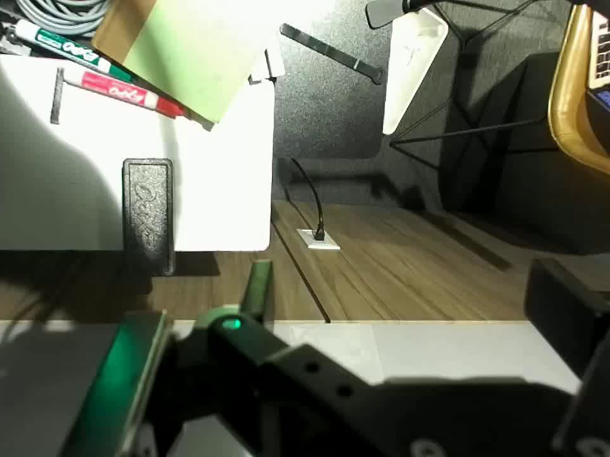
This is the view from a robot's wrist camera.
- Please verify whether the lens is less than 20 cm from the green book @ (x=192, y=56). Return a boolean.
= False
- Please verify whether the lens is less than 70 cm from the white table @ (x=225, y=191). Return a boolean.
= True
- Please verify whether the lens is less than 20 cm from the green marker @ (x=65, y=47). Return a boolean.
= False
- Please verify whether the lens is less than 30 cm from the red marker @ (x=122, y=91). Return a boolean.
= False
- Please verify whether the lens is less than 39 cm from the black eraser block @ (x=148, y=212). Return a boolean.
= False
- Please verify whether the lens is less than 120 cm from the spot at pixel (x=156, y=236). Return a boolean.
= True
